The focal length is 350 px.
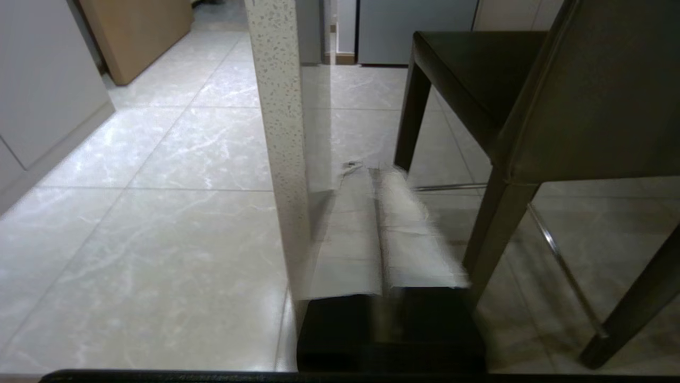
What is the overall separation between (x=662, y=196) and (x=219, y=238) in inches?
56.18

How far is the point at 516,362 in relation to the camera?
724mm

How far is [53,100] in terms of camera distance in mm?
1190

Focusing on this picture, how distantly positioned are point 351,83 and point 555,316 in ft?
4.546

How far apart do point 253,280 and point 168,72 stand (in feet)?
4.942

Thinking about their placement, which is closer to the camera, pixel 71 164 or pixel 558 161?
pixel 558 161

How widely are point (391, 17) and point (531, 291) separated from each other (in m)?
1.504

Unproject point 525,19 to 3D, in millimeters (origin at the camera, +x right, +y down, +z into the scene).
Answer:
(999, -950, 1848)

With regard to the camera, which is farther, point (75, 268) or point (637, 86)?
point (75, 268)

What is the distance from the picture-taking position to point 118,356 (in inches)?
28.17

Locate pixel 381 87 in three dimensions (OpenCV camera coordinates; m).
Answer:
(0.210, -0.551, 1.759)

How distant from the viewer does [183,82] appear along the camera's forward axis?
1767 millimetres

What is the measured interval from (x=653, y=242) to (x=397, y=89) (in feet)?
3.887

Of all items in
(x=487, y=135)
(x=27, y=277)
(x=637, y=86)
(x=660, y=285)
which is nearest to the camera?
(x=637, y=86)

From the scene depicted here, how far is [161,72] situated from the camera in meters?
1.856

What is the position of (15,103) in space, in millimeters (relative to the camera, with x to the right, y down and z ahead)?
(-1006, -284, 1057)

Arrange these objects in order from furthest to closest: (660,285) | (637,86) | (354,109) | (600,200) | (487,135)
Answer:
(354,109)
(600,200)
(660,285)
(487,135)
(637,86)

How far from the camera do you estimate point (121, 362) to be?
0.708m

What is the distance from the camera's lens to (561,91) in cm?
29.3

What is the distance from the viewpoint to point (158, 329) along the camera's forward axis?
761mm

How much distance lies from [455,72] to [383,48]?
1.538m

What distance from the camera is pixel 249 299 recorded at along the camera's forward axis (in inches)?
32.43

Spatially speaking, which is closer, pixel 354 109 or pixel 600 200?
pixel 600 200
